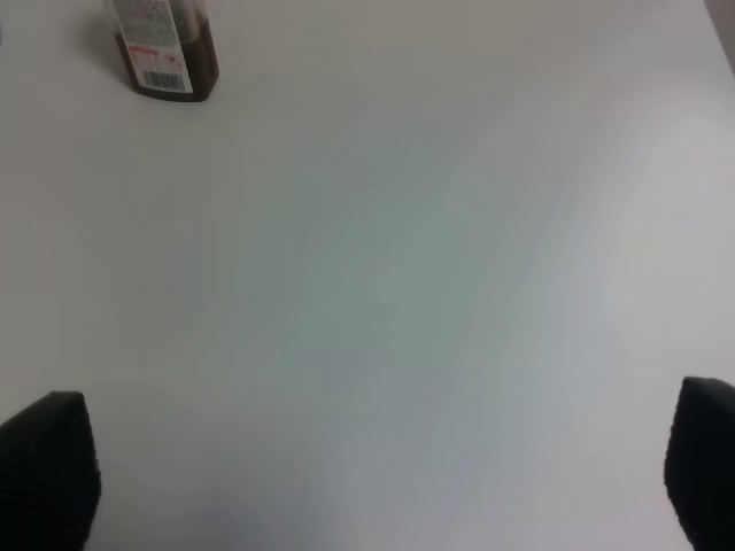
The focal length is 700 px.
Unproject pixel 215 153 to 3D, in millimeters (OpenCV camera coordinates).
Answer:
(-104, -83, 471)

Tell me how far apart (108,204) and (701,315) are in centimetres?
36.0

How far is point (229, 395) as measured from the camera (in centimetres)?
35.9

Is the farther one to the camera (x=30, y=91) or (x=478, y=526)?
(x=30, y=91)

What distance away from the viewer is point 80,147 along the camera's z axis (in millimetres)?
467

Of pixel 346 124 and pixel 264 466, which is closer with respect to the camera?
pixel 264 466

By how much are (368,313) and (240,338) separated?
0.072m

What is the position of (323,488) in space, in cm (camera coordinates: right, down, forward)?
(-2.2, 10.0, 33.2)

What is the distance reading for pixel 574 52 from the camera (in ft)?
1.834

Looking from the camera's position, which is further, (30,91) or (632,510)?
(30,91)

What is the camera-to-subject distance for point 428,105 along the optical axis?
513mm

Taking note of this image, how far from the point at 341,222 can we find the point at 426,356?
4.27 inches

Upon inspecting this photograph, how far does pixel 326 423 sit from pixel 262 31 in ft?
1.131

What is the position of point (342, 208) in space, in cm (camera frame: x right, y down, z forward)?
(-1.7, -4.3, 44.5)

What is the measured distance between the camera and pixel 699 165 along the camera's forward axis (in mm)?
483

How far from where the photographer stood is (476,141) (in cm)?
49.0

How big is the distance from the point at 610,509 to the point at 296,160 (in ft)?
0.933

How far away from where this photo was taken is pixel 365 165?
0.470 meters

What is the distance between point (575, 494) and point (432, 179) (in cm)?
22.0

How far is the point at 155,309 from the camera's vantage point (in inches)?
15.36

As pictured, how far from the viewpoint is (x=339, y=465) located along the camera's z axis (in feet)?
1.112
